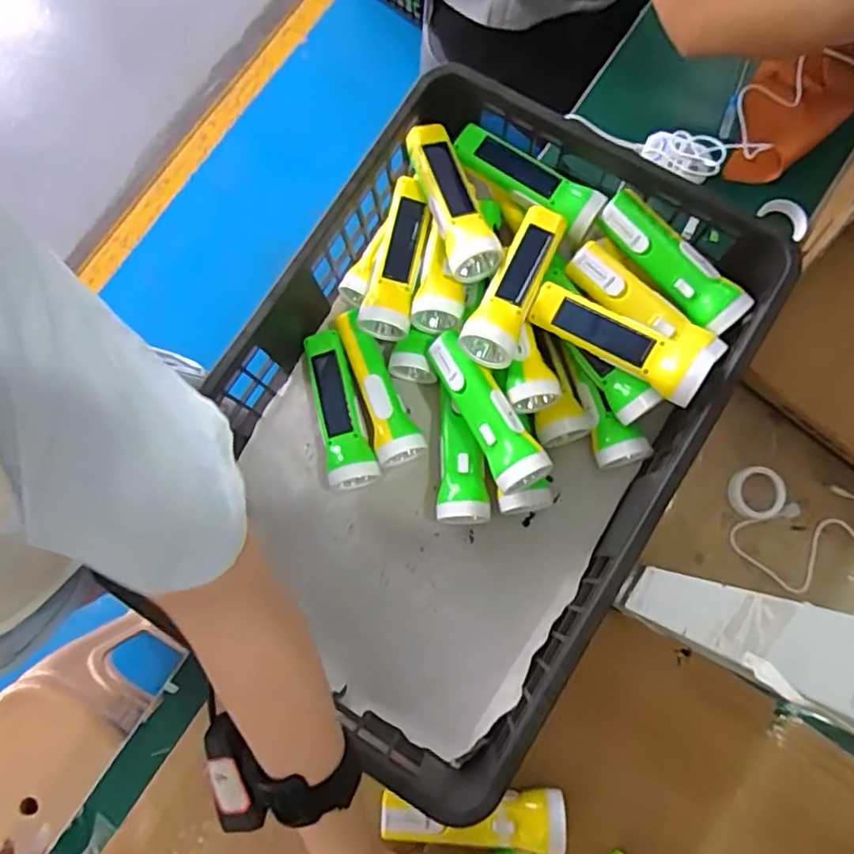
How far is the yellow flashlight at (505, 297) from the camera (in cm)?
61.1
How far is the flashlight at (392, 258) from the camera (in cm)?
65.4
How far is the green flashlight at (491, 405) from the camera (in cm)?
60.4
